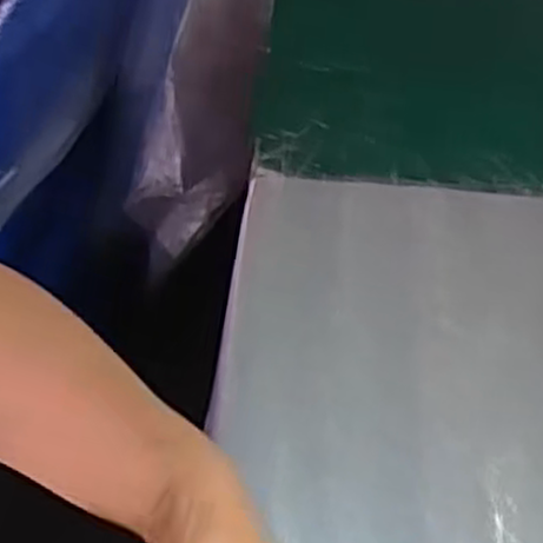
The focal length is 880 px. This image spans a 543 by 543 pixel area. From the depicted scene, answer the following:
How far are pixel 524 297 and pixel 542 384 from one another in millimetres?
64

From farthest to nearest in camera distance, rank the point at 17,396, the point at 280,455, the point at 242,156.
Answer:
the point at 242,156
the point at 280,455
the point at 17,396

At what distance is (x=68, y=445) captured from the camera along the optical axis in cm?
37.8

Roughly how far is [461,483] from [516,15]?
51.1 centimetres

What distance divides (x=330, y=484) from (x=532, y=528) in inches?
4.63

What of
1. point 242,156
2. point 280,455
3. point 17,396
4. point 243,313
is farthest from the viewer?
point 242,156

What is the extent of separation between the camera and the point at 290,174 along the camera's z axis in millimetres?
674

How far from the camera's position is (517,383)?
56.7 centimetres

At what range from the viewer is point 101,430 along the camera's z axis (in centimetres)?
36.6

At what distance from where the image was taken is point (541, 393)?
563 mm

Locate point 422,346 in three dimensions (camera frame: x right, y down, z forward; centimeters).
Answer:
(9.9, 4.8, 58.2)

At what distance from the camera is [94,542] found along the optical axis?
50.2 cm

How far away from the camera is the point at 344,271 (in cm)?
61.7

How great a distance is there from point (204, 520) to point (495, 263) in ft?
1.152

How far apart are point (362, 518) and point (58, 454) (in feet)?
0.679

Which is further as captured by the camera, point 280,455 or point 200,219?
point 200,219

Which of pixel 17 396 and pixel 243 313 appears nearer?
pixel 17 396

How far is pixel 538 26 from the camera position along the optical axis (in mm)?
837

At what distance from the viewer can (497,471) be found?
1.750ft

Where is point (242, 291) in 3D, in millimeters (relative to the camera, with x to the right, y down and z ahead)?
(-19, 12, 607)

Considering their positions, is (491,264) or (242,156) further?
(242,156)

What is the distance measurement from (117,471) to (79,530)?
0.157 meters

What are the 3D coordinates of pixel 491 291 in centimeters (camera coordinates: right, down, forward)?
(15.1, 1.3, 60.3)
